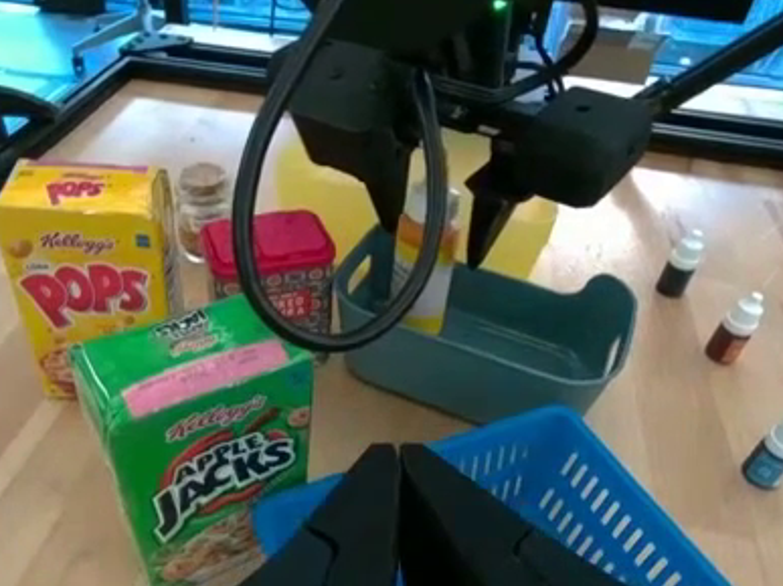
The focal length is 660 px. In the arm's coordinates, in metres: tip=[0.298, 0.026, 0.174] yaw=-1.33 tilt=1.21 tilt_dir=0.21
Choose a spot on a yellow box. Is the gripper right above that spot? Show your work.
Yellow box: at (79, 213)
Going straight down, the gripper lands: below the picture
Gap right in the picture ≈ -0.115 m
Gap up in the picture ≈ 0.183 m
Picture right, in the arm's axes = (cos(yaw), sin(yaw)) = (cos(-1.33), sin(-1.33)) = (0.238, -0.971)
Picture up, in the arm's axes = (-sin(yaw), cos(yaw)) = (0.971, 0.238)
Move = gap right × picture right + gap up × picture up = -0.115 × (0.238, -0.971) + 0.183 × (0.971, 0.238) = (0.150, 0.155) m
Target = tip + move = (0.298, 0.026) + (0.150, 0.155) = (0.448, 0.181) m
Distance to move = √(0.150² + 0.155²) = 0.216 m
Lined up (within 0.02 m)? 0.216 ≥ 0.02, so no
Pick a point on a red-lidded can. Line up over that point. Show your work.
Red-lidded can: at (292, 239)
Going straight down, the gripper lands: below the picture
Gap right in the picture ≈ -0.024 m
Gap up in the picture ≈ 0.228 m
Picture right, in the arm's axes = (cos(yaw), sin(yaw)) = (cos(-1.33), sin(-1.33)) = (0.238, -0.971)
Picture up, in the arm's axes = (-sin(yaw), cos(yaw)) = (0.971, 0.238)
Move = gap right × picture right + gap up × picture up = -0.024 × (0.238, -0.971) + 0.228 × (0.971, 0.238) = (0.216, 0.078) m
Target = tip + move = (0.298, 0.026) + (0.216, 0.078) = (0.514, 0.104) m
Distance to move = √(0.216² + 0.078²) = 0.230 m
Lined up already (within 0.02 m)? 0.230 ≥ 0.02, so no
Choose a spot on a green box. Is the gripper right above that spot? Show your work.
Green box: at (193, 382)
Going straight down, the gripper lands: below the picture
Gap right in the picture ≈ -0.050 m
Gap up in the picture ≈ 0.081 m
Picture right, in the arm's axes = (cos(yaw), sin(yaw)) = (cos(-1.33), sin(-1.33)) = (0.238, -0.971)
Picture up, in the arm's axes = (-sin(yaw), cos(yaw)) = (0.971, 0.238)
Move = gap right × picture right + gap up × picture up = -0.050 × (0.238, -0.971) + 0.081 × (0.971, 0.238) = (0.067, 0.068) m
Target = tip + move = (0.298, 0.026) + (0.067, 0.068) = (0.365, 0.094) m
Distance to move = √(0.067² + 0.068²) = 0.095 m
Lined up (within 0.02 m)? 0.095 ≥ 0.02, so no
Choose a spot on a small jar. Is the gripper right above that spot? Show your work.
Small jar: at (201, 180)
Going straight down, the gripper lands: below the picture
Gap right in the picture ≈ -0.088 m
Gap up in the picture ≈ 0.329 m
Picture right, in the arm's axes = (cos(yaw), sin(yaw)) = (cos(-1.33), sin(-1.33)) = (0.238, -0.971)
Picture up, in the arm's axes = (-sin(yaw), cos(yaw)) = (0.971, 0.238)
Move = gap right × picture right + gap up × picture up = -0.088 × (0.238, -0.971) + 0.329 × (0.971, 0.238) = (0.299, 0.164) m
Target = tip + move = (0.298, 0.026) + (0.299, 0.164) = (0.597, 0.190) m
Distance to move = √(0.299² + 0.164²) = 0.341 m
Lined up (within 0.02 m)? 0.341 ≥ 0.02, so no
